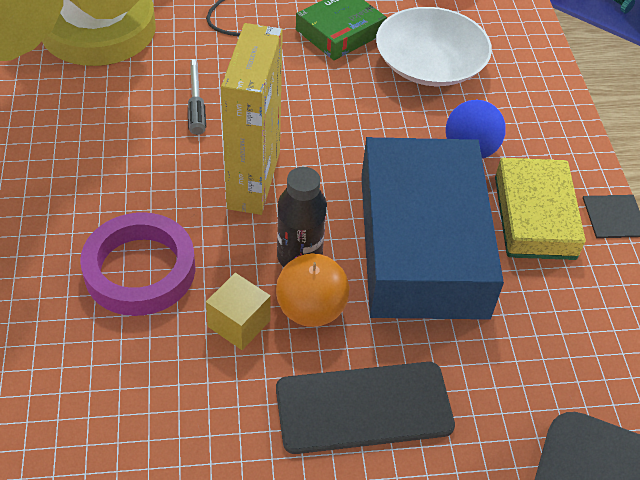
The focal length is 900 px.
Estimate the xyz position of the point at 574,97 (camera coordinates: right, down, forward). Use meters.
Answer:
(0.301, -0.169, 1.067)

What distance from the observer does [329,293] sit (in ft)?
2.647

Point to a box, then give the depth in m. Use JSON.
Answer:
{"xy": [252, 117], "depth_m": 0.823}

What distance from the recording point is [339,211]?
93.9cm

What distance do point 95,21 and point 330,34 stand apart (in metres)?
0.274

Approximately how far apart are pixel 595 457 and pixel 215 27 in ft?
2.191

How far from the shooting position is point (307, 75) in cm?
106.8

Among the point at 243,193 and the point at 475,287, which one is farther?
the point at 243,193

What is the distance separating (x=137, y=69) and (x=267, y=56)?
0.286 m

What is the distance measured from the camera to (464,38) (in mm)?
1101

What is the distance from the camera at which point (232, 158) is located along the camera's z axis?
2.857ft

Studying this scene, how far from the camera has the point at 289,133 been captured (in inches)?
39.62

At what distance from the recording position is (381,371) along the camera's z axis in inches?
32.00

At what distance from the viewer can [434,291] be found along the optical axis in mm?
825

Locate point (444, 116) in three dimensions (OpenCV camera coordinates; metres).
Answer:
(0.143, -0.142, 1.036)

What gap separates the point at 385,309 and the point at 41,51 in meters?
0.537

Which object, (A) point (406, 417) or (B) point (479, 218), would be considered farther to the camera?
(B) point (479, 218)

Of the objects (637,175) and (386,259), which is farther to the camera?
(637,175)
